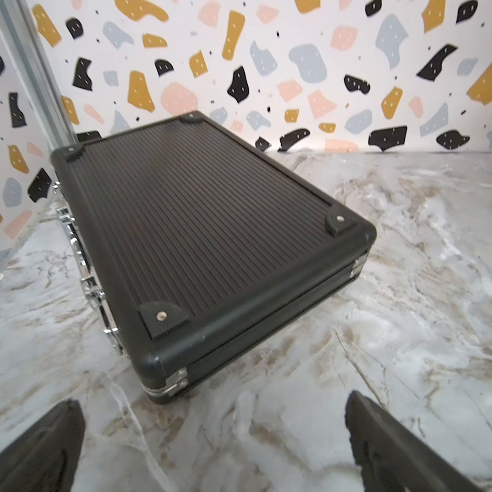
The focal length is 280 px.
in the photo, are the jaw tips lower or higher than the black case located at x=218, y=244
lower
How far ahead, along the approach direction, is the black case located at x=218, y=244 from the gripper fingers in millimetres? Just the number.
126
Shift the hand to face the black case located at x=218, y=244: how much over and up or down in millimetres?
right by 2, then up by 1
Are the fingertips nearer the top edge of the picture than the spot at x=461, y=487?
yes
